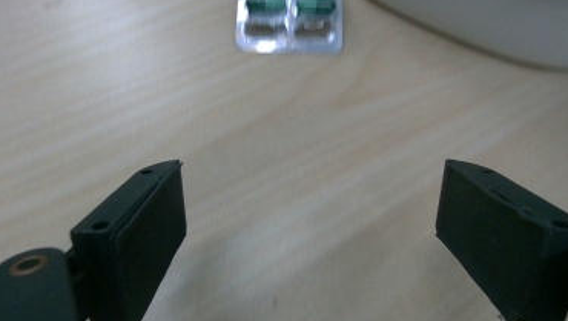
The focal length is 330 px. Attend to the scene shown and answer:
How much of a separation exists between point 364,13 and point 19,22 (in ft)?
0.655

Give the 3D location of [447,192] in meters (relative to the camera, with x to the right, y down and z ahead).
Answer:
(0.044, 0.009, 0.090)

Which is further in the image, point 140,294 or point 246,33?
point 246,33

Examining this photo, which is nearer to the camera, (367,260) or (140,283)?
(140,283)

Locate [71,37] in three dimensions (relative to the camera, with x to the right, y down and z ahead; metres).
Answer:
(-0.116, -0.067, 0.180)

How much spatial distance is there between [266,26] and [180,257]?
123 millimetres

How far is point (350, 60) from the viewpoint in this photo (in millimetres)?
179

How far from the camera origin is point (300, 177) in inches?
5.51

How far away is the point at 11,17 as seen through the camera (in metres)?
0.187

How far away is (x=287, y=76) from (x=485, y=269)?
12.5cm

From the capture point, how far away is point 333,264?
0.398 ft

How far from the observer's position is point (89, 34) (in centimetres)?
18.1

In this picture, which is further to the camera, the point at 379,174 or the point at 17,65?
the point at 17,65

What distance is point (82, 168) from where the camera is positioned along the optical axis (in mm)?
138

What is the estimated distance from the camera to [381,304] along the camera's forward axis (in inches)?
4.52

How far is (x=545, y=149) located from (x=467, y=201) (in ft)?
0.339

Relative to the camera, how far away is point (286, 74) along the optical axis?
0.562ft

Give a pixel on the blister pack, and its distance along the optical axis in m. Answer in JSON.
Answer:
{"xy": [290, 8], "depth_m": 0.178}
